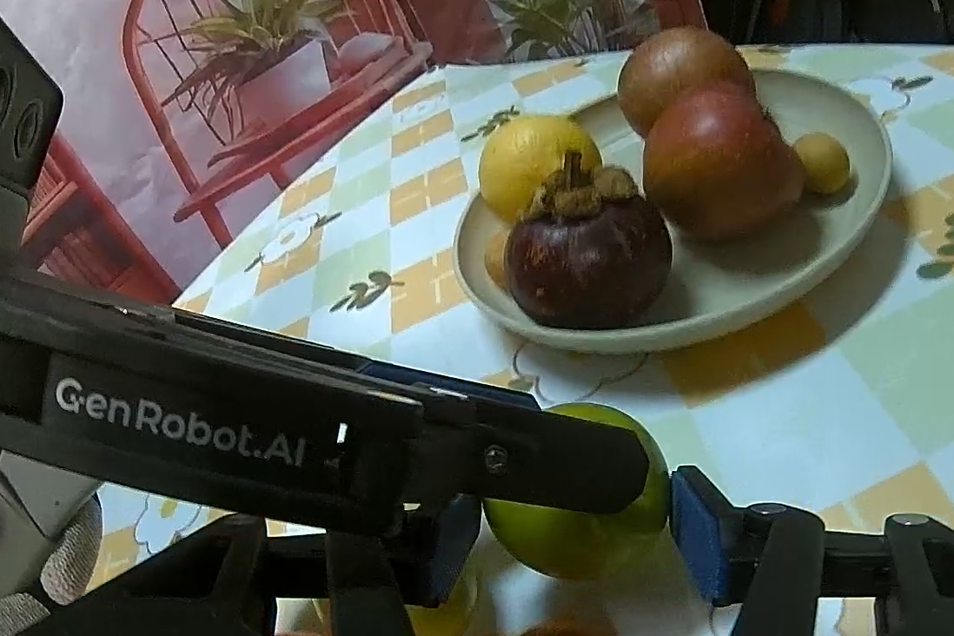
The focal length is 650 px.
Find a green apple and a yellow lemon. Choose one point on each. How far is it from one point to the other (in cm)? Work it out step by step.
Green apple: pixel (558, 542), depth: about 13.1 cm
Yellow lemon: pixel (529, 146), depth: about 26.8 cm
Gap in the image plane: about 12.2 cm
Depth gap = 26.8 - 13.1 = 13.7 cm
Distance = sqrt(gap in the image plane^2 + depth gap^2) = sqrt(12.2^2 + 13.7^2) = 18.3 cm
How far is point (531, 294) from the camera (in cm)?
22.1
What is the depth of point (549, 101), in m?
0.44
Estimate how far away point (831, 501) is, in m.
0.17
